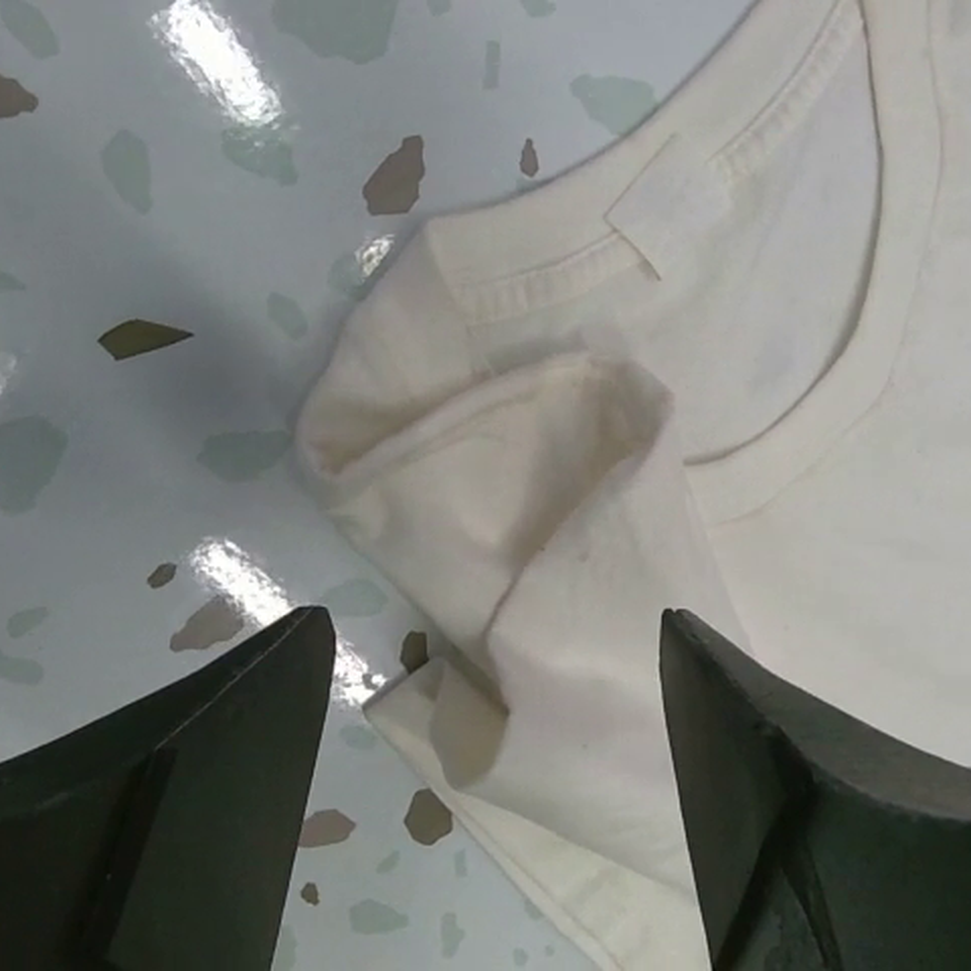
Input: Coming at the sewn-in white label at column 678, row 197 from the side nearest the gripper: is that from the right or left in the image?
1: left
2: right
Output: 1
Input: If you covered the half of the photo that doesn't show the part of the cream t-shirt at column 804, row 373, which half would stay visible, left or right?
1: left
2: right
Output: 2
